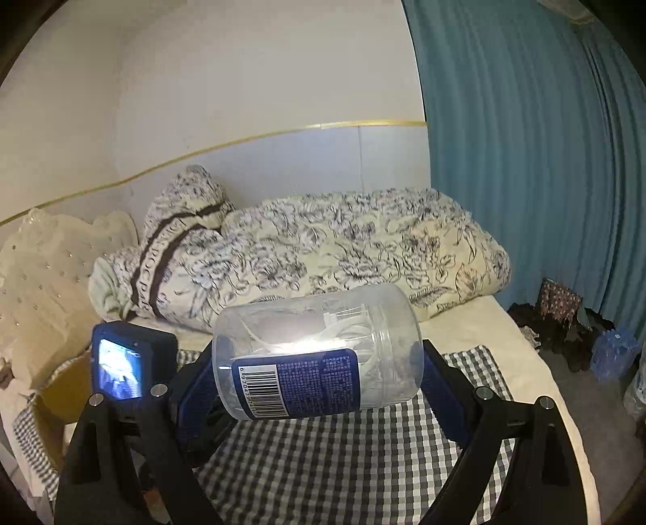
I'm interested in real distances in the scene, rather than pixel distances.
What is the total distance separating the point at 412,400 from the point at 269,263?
431 millimetres

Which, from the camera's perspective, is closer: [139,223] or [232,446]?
[232,446]

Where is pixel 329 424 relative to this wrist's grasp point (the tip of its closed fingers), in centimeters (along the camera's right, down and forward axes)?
(1.0, 20.8, 21.5)

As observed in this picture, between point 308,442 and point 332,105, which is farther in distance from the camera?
point 332,105

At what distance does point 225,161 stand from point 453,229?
1.17m

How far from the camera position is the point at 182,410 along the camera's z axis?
6.5cm

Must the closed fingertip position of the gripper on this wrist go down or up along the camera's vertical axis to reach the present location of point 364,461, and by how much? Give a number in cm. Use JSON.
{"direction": "down", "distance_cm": 23.1}

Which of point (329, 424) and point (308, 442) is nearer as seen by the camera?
point (308, 442)

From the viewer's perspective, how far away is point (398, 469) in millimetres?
246

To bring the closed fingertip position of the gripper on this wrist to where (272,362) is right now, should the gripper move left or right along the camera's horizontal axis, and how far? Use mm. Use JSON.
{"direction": "left", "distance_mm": 21}

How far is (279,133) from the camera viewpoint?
110.7 cm

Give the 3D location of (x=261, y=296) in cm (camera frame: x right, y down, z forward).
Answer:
(-13.6, 5.6, 54.9)

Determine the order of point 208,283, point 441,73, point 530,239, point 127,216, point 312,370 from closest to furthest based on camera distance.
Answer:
point 312,370 → point 208,283 → point 441,73 → point 530,239 → point 127,216

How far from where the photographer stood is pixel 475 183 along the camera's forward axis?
106.4 cm

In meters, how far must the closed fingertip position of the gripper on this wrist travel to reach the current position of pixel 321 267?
0.46

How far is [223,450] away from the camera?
29.6 cm

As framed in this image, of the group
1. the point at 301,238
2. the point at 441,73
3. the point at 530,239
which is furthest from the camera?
the point at 530,239

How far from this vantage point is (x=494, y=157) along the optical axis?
982 millimetres

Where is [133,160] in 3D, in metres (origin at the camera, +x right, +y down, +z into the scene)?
(-1.369, -0.798, 1.285)

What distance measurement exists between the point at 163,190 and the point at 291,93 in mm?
774

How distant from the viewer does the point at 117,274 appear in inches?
24.25

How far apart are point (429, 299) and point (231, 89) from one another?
1.40 meters

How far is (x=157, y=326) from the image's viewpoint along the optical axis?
0.66 meters

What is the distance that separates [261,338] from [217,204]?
0.99 m

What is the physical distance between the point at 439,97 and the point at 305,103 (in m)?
0.68

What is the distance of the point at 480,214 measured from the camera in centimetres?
112.1

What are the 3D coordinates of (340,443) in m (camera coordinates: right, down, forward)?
(0.027, 0.257, 0.307)
